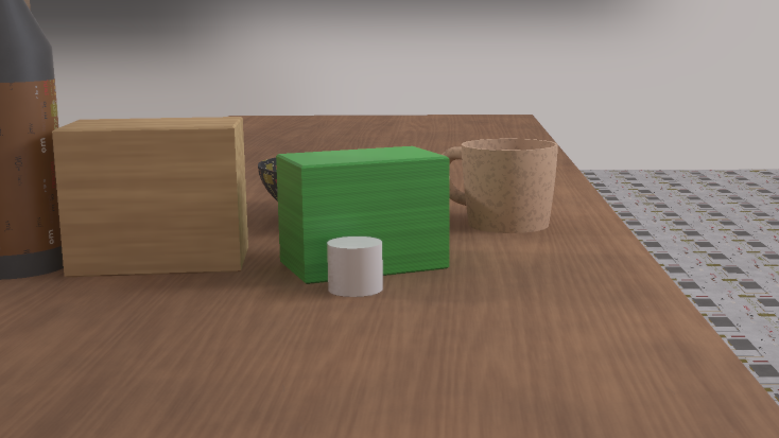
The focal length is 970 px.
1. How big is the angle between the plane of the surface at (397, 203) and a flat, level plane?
90 degrees.
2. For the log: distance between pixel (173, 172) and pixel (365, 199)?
119 millimetres.
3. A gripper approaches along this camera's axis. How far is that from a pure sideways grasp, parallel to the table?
11 degrees.
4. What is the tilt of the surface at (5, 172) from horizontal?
90 degrees.
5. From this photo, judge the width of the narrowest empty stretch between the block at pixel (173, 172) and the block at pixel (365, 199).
23 millimetres.
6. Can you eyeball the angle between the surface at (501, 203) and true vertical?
6 degrees.
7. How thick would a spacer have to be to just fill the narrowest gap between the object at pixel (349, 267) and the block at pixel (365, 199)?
6 millimetres.
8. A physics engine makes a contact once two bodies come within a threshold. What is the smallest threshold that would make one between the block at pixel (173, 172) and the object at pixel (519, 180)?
165 millimetres.
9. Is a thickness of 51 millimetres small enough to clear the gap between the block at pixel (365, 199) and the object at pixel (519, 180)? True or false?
True.
